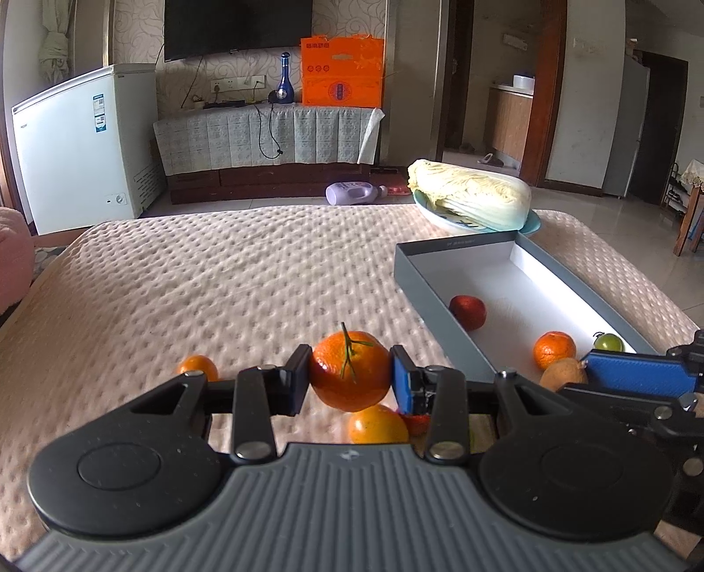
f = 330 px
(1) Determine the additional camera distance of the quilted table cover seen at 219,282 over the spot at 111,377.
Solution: ~0.123 metres.
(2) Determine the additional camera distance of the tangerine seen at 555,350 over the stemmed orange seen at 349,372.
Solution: ~0.094 metres.
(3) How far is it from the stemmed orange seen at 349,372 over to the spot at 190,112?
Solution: ~2.022 metres.
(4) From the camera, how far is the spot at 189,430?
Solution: ~0.062 metres.
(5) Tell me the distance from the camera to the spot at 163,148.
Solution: ~1.509 metres.
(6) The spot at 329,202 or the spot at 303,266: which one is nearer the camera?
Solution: The spot at 303,266.
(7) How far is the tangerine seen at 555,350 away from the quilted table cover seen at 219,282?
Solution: ~0.334 metres.
